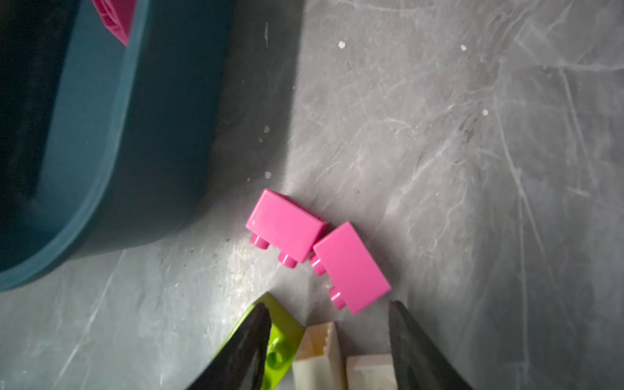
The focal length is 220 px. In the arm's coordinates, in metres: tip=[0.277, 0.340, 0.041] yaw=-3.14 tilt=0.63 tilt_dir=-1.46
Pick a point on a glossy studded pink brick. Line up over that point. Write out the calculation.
Glossy studded pink brick: pixel (341, 257)
Going straight down, the gripper lands at: (327, 292)
Offset right in the picture ≈ 0.008 m
Offset up in the picture ≈ 0.022 m
Picture right, in the arm's axes = (cos(yaw), sin(yaw)) = (cos(-3.14), sin(-3.14)) = (-1.000, -0.002)
Picture up, in the arm's axes = (-sin(yaw), cos(yaw)) = (0.002, -1.000)
Move = offset right · picture right + offset up · picture up = 0.008 · (-1.000, -0.002) + 0.022 · (0.002, -1.000) = (-0.008, -0.022) m
New position = tip + move = (0.277, 0.340) + (-0.008, -0.022) = (0.269, 0.318) m
Length of the move = √((-0.008)² + (-0.022)²) = 0.023 m
Lined up to begin with (within 0.02 m)? 0.023 ≥ 0.02, so no
